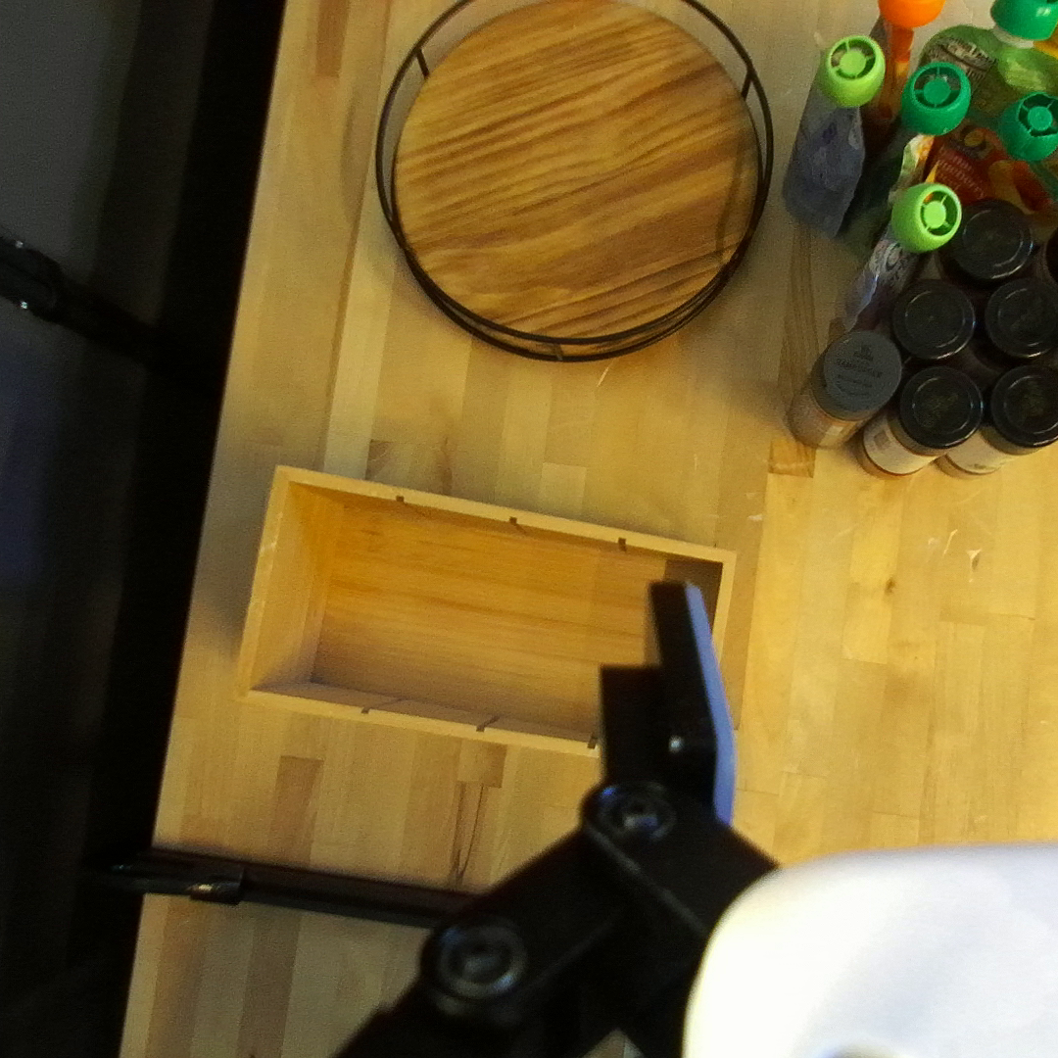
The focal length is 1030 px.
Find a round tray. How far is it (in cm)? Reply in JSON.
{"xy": [572, 145], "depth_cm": 64.2}
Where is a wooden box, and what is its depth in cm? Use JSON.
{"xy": [448, 607], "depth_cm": 63.9}
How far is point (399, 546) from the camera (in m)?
0.644
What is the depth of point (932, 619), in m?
0.626
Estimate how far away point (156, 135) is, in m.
0.847
